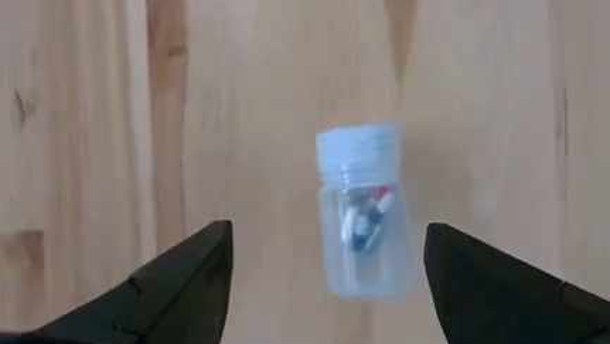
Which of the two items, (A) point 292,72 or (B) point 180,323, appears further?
(A) point 292,72

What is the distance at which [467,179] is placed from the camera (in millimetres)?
197

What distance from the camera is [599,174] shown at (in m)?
0.204

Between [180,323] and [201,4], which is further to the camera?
[201,4]

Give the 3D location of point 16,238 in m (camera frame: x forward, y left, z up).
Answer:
(0.175, 0.112, -0.026)

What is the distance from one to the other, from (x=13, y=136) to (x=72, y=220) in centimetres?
4.0

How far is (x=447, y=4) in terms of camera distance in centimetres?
19.6

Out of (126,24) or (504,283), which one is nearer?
(504,283)

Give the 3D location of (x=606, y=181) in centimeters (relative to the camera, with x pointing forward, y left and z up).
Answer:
(20.4, -13.3, -0.4)

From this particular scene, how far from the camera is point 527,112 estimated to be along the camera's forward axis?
0.656ft

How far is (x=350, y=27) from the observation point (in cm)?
19.1

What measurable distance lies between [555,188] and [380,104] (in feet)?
0.283

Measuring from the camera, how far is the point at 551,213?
7.92 inches

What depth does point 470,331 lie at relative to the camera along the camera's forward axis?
0.087 meters

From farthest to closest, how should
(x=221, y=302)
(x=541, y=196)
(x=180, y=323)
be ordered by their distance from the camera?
(x=541, y=196)
(x=221, y=302)
(x=180, y=323)

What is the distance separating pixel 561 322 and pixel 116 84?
0.169 metres

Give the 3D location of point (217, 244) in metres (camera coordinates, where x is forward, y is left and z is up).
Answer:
(0.089, 0.017, -0.014)

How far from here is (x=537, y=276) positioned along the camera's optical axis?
0.259ft

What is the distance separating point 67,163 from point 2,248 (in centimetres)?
4.1

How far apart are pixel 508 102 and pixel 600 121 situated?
44 millimetres

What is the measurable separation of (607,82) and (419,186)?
98mm

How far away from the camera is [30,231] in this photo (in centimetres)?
17.5

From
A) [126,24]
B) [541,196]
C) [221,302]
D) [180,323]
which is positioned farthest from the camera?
[541,196]
